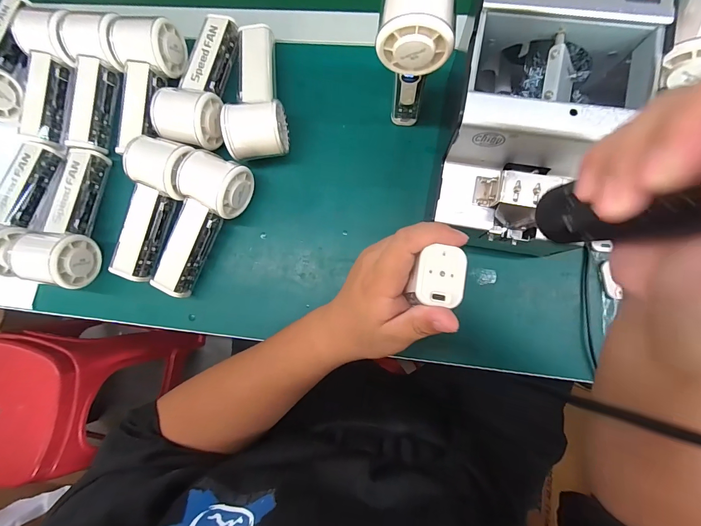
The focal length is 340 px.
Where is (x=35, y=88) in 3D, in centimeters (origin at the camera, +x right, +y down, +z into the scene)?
(-35.6, -19.8, 38.5)

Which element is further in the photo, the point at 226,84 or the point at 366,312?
the point at 226,84

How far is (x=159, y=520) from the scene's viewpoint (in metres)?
0.206

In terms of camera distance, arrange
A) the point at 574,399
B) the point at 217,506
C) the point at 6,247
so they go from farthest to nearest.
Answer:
1. the point at 6,247
2. the point at 574,399
3. the point at 217,506

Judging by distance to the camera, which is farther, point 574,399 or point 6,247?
point 6,247

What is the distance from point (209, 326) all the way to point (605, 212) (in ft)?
1.241

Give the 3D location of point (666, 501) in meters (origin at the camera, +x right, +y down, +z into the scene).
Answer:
(0.195, 0.148, 0.210)

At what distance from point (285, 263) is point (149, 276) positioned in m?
0.148

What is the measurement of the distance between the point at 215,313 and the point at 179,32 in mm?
320

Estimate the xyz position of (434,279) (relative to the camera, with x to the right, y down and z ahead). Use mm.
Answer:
(53, 11, 215)

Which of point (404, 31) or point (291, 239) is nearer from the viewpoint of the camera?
point (404, 31)

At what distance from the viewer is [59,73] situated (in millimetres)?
378

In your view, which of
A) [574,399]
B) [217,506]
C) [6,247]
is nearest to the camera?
[217,506]

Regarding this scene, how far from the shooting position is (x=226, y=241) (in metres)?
0.380

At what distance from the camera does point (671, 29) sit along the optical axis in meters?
0.222

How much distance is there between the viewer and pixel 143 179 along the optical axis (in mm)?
357

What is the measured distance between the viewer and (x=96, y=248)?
15.19 inches

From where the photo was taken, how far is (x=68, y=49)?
0.370 meters

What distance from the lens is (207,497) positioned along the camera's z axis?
0.228 meters

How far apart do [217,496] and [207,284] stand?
8.41 inches

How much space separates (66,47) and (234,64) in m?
0.175

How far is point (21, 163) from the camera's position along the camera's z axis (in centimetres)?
38.2

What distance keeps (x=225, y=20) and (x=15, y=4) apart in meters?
0.252
